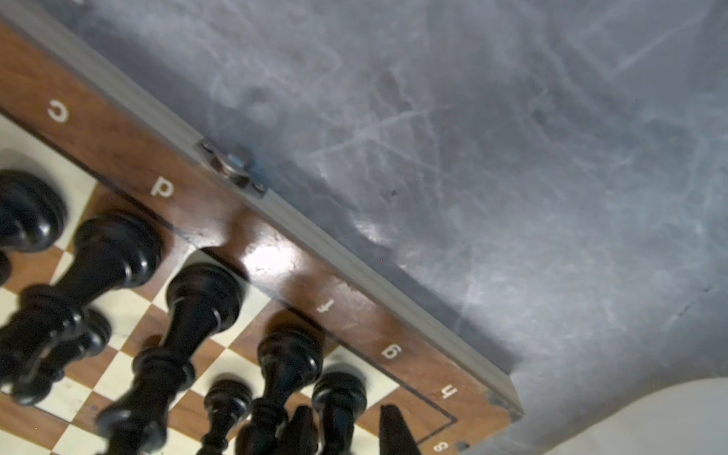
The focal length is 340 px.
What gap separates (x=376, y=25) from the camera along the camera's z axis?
3.05 inches

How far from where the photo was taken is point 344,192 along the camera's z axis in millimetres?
96

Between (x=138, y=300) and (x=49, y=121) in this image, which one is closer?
(x=49, y=121)

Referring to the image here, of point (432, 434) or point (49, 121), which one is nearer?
point (49, 121)

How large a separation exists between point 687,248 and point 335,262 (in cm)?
10.4

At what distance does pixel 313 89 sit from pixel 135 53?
0.142 ft

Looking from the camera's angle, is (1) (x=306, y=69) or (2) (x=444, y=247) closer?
(1) (x=306, y=69)

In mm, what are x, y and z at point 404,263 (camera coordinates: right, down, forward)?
(12, 11, 108)

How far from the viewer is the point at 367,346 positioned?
0.10 metres

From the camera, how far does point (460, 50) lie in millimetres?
80

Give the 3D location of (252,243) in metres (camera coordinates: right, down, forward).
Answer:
(-0.029, 0.004, 0.087)

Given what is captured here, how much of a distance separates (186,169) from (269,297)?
3.9 centimetres

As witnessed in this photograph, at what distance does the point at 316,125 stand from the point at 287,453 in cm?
7.3

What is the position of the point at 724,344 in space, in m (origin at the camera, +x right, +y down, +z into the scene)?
(0.123, 0.038, 0.124)

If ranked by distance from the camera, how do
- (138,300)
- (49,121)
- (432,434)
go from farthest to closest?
(432,434) > (138,300) > (49,121)

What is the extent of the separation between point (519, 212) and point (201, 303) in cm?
9.0

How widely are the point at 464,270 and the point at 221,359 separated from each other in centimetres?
8.2

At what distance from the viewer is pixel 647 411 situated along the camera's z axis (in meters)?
0.13

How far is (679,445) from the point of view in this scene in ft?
0.37

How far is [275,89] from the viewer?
0.274ft

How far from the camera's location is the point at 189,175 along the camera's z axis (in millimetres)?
78

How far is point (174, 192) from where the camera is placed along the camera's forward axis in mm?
80

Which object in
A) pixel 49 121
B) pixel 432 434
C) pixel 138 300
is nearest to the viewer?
pixel 49 121
